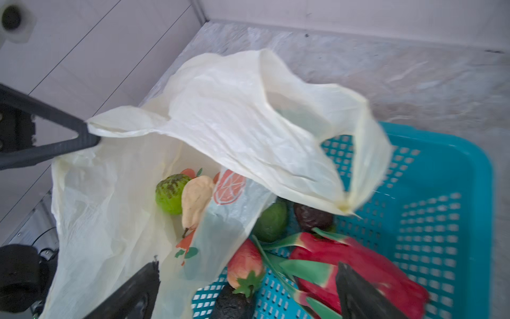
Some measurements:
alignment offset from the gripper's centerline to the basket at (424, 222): 210 millimeters right, 64 millimeters down
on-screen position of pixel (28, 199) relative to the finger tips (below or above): above
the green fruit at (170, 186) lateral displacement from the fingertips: 138 millimeters left
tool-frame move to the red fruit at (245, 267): 6 millimeters left, 120 millimeters down, 85 millimeters forward
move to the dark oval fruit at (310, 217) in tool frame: 82 millimeters right, 78 millimeters down, 124 millimeters forward
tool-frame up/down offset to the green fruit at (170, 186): 81 millimeters down
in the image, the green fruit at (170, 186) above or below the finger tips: above
